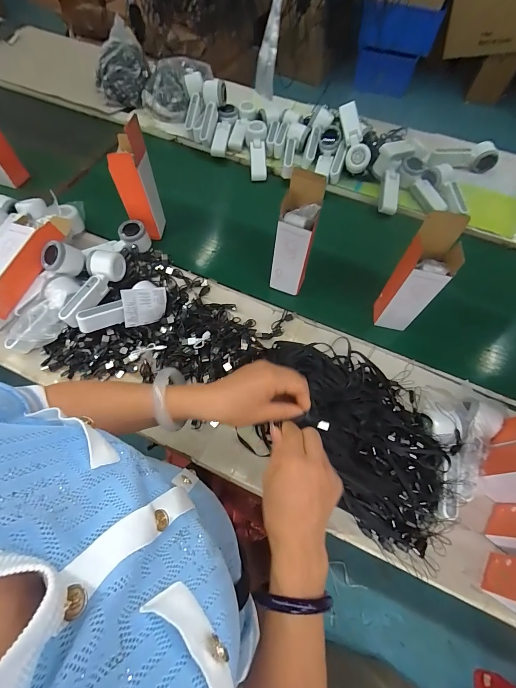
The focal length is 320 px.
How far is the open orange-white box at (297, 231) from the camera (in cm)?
60.6
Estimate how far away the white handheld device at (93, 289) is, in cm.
63.1
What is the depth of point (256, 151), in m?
0.849
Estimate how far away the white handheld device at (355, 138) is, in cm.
79.9
